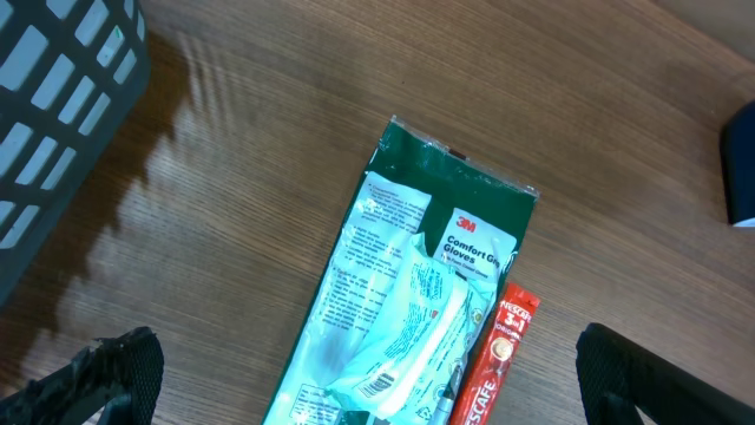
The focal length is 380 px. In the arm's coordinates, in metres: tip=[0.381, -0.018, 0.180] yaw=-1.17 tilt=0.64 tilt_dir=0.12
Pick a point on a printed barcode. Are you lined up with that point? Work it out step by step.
Printed barcode: at (381, 384)
Going straight down, the gripper lands at: (326, 299)
Gap right in the image ≈ 0.034 m
Gap up in the image ≈ -0.051 m
Image right, in the arm's axes = (cos(yaw), sin(yaw)) = (cos(-1.17), sin(-1.17)) = (0.390, -0.921)
Image up, in the arm's axes = (-sin(yaw), cos(yaw)) = (0.921, 0.390)
Move = gap right × image right + gap up × image up = 0.034 × (0.390, -0.921) + (-0.051) × (0.921, 0.390) = (-0.034, -0.051) m
Target = tip + move = (0.381, -0.018) + (-0.034, -0.051) = (0.347, -0.069) m
Length of the move = √((-0.034)² + (-0.051)²) = 0.061 m
Lined up (within 0.02 m)? 0.061 ≥ 0.02, so no
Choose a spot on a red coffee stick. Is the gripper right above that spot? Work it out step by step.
Red coffee stick: at (517, 306)
Going straight down, the gripper lands at: (326, 299)
Gap right in the image ≈ 0.151 m
Gap up in the image ≈ -0.008 m
Image right, in the arm's axes = (cos(yaw), sin(yaw)) = (cos(-1.17), sin(-1.17)) = (0.390, -0.921)
Image up, in the arm's axes = (-sin(yaw), cos(yaw)) = (0.921, 0.390)
Move = gap right × image right + gap up × image up = 0.151 × (0.390, -0.921) + (-0.008) × (0.921, 0.390) = (0.052, -0.142) m
Target = tip + move = (0.381, -0.018) + (0.052, -0.142) = (0.433, -0.160) m
Length of the move = √(0.052² + (-0.142)²) = 0.151 m
Lined up (within 0.02 m)? 0.151 ≥ 0.02, so no
